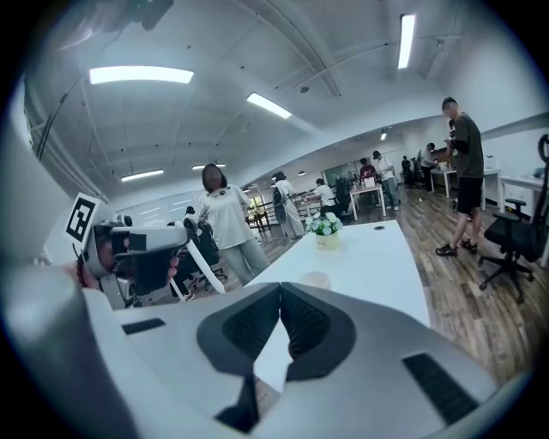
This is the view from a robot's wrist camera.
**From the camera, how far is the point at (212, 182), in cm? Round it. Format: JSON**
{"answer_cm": 118}

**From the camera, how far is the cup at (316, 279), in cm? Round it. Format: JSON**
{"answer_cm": 29}

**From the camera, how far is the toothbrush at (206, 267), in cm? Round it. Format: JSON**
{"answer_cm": 15}

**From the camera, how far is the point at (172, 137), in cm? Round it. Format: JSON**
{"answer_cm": 282}

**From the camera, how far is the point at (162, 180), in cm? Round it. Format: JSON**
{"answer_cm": 368}

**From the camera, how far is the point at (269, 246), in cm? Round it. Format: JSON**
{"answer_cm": 309}

